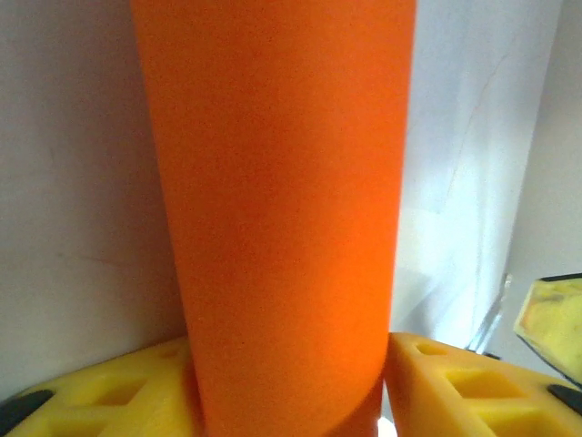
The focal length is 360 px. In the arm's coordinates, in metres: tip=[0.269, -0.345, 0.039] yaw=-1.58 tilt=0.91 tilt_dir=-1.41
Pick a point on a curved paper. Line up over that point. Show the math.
Curved paper: pixel (282, 209)
Going straight down, the gripper lands at: (297, 351)
Error right in the picture: about -0.018 m
Error up in the picture: about 0.045 m
Picture right, in the arm's axes = (cos(yaw), sin(yaw)) = (cos(-1.58), sin(-1.58)) = (-0.009, -1.000)
Picture up, in the arm's axes = (-sin(yaw), cos(yaw)) = (1.000, -0.009)
Move = error right * picture right + error up * picture up = -0.018 * (-0.009, -1.000) + 0.045 * (1.000, -0.009) = (0.045, 0.018) m
New position = tip + move = (0.269, -0.345) + (0.045, 0.018) = (0.314, -0.327) m
Length of the move = sqrt(0.045^2 + 0.018^2) = 0.048 m
Lined up to begin with (within 0.02 m)? 0.048 >= 0.02, so no
